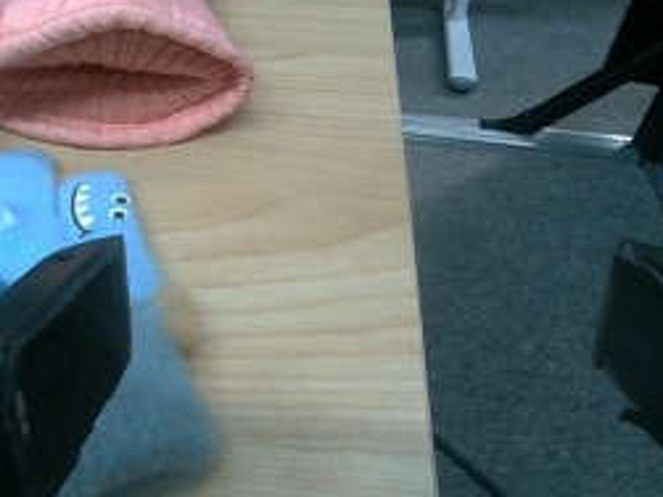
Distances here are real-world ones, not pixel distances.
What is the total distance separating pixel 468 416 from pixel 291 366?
0.740 metres

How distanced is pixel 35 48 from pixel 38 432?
14.1 cm

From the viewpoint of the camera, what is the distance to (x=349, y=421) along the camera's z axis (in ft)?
0.433

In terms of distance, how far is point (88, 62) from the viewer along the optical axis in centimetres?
17.5

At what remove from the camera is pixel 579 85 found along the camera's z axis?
122.9cm

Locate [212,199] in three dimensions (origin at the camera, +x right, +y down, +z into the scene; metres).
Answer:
(-0.038, -0.016, 0.182)

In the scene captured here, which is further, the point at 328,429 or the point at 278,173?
the point at 278,173

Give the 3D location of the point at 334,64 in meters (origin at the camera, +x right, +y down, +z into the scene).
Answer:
(0.001, -0.080, 0.250)

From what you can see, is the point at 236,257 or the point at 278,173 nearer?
the point at 236,257

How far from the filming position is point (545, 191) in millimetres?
1190

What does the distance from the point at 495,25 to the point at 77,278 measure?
185.4 centimetres

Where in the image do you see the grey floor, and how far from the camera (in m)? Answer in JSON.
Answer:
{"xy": [593, 191], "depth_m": 1.203}

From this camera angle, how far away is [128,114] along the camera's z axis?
192 mm

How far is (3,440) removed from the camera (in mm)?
60

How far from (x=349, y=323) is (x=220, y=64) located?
3.86 inches

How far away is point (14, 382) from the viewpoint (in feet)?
0.197

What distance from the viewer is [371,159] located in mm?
203

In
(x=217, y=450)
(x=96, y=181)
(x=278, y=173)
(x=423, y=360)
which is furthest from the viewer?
(x=278, y=173)
